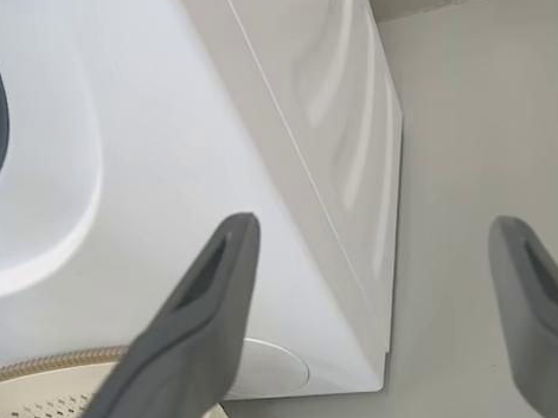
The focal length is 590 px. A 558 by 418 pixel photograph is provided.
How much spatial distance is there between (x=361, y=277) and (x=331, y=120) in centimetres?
13.5

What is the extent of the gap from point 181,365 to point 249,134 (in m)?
0.26

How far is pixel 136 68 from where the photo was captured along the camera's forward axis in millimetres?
308

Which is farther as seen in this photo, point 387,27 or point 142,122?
point 387,27

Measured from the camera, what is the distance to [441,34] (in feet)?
3.02

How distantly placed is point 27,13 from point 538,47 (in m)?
0.71

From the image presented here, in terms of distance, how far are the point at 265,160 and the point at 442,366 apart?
292 millimetres

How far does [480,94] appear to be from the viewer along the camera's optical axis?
77.8 cm

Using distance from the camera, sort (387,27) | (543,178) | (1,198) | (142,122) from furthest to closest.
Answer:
(387,27), (543,178), (1,198), (142,122)

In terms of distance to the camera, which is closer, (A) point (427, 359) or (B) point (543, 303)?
(B) point (543, 303)

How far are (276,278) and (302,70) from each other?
5.86 inches

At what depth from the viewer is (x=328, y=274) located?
1.396ft

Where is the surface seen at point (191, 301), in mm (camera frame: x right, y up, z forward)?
(-12, -13, 89)

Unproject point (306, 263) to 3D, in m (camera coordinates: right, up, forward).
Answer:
(0.019, -0.037, 0.402)

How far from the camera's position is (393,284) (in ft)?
2.01

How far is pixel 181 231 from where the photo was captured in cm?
39.9

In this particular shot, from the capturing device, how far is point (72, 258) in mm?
442

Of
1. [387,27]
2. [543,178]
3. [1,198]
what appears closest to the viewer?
[1,198]

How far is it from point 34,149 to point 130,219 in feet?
0.25

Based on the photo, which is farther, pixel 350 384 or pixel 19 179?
pixel 350 384

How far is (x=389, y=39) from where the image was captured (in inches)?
38.35

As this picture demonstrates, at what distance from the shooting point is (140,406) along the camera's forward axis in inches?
2.83

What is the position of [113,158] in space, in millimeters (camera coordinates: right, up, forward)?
(-96, 30, 360)
